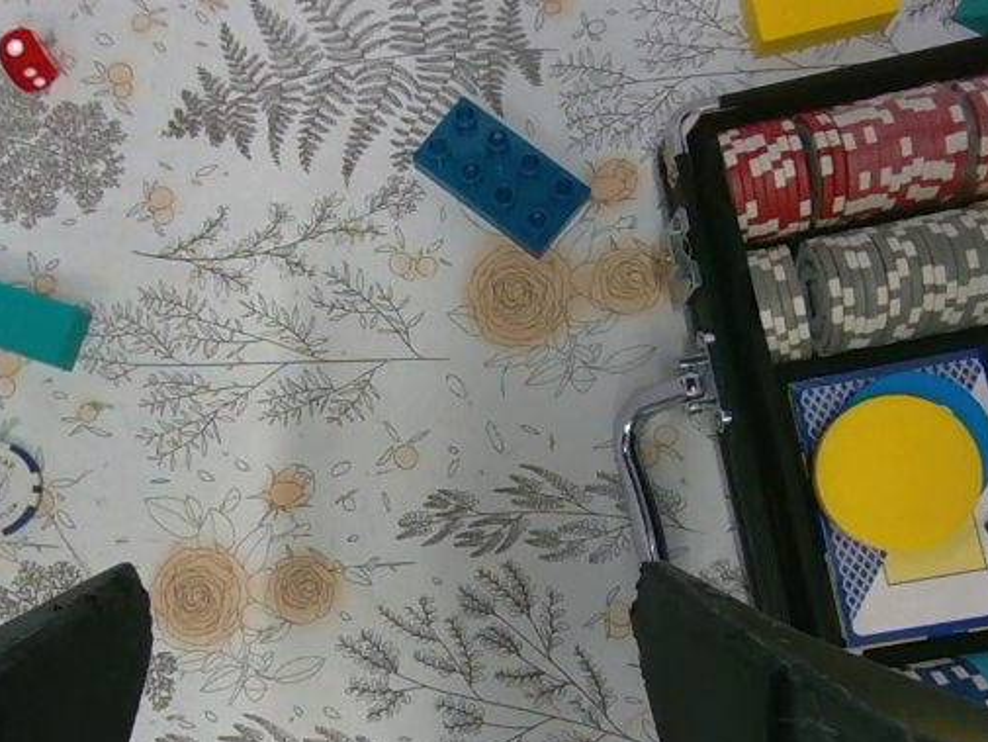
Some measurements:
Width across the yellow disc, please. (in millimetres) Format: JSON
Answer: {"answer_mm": 51}
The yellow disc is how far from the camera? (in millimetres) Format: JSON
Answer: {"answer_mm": 268}
